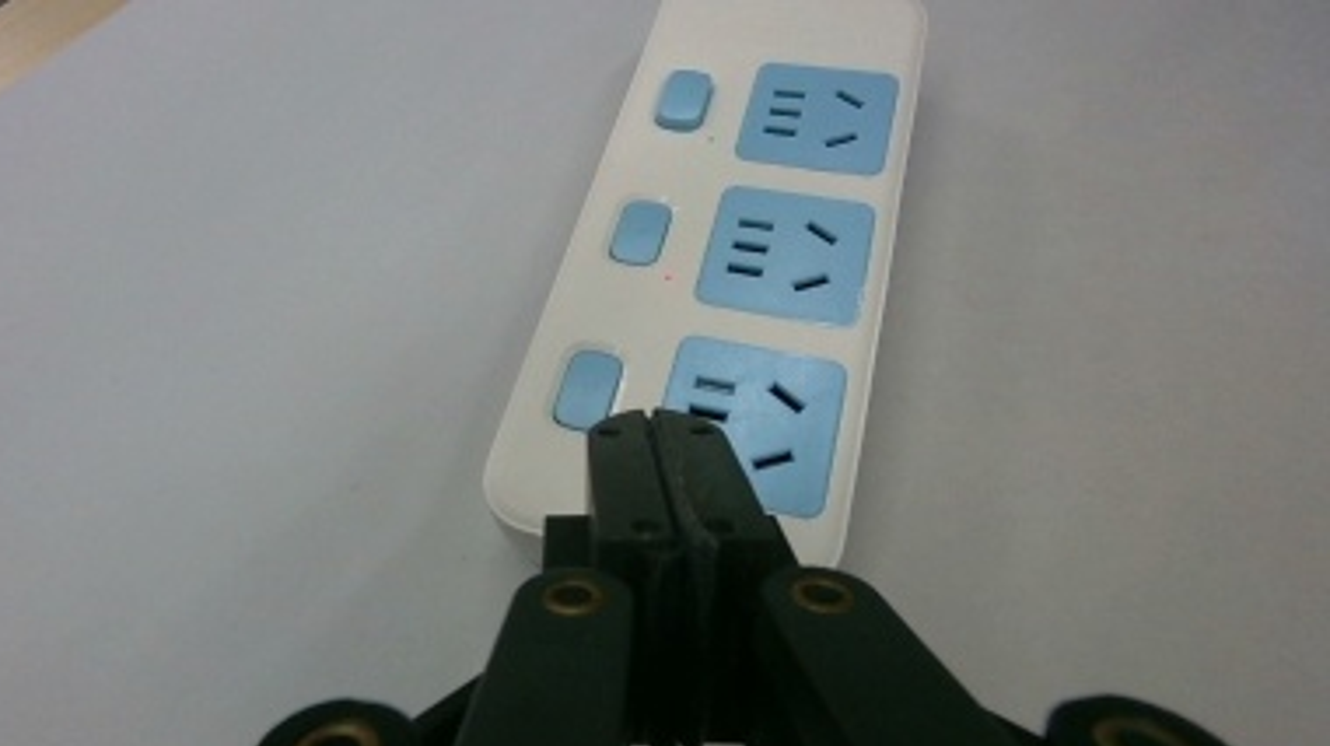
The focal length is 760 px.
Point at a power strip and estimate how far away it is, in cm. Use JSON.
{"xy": [722, 264], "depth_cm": 16.7}
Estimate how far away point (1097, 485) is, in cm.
16.7
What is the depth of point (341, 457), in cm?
19.3
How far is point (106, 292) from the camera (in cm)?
22.8
